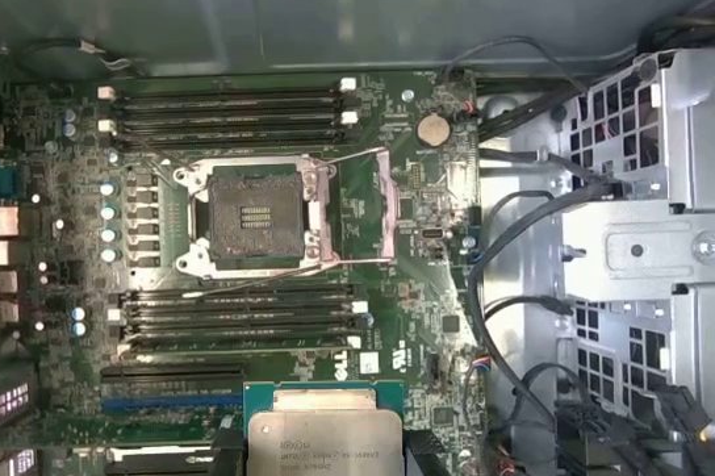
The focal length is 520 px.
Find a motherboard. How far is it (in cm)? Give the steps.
Position in the image: (225, 234)
Edge pixels: (21, 297), (463, 283)
Size in the image = √((463 − 21)² + (297 − 283)²) = 442 px
Actual size ≈ 28.1 cm
Distance = focal length × actual size ÷ size in the image = 520 × 28.1 ÷ 442 = 33.1 cm
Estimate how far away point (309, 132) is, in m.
0.33
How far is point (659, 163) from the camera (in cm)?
25.8
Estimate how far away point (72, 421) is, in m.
0.29
